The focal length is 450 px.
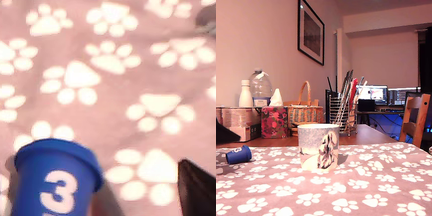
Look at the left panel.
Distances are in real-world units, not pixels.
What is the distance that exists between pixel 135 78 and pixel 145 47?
30 mm

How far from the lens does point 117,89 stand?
244mm

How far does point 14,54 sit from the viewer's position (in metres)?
0.26

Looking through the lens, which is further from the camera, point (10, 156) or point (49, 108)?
point (49, 108)

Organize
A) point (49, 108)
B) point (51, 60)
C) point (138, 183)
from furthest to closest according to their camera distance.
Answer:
point (51, 60), point (49, 108), point (138, 183)

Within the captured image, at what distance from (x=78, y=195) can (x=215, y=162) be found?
7.6 centimetres

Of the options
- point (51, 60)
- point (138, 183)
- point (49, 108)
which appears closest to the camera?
point (138, 183)

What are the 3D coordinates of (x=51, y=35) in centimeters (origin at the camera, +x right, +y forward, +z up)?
(-3.5, 27.5, 4.5)

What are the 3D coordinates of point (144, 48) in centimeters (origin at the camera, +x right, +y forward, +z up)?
(2.2, 27.2, 3.6)

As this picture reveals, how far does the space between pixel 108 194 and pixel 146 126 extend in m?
0.04

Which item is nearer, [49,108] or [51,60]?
[49,108]

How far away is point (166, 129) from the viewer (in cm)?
22.5

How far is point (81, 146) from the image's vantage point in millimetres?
176

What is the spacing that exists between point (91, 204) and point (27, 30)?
0.13m

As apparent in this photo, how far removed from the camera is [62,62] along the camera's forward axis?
255mm

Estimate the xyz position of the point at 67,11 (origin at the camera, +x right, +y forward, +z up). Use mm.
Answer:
(-27, 295, 65)

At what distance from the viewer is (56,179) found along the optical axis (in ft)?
0.54

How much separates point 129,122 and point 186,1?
13.0 cm

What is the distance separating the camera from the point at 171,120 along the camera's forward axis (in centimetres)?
22.9

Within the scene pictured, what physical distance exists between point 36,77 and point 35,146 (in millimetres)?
81

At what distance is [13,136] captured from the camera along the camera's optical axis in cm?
21.4

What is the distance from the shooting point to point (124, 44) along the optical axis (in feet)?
0.90
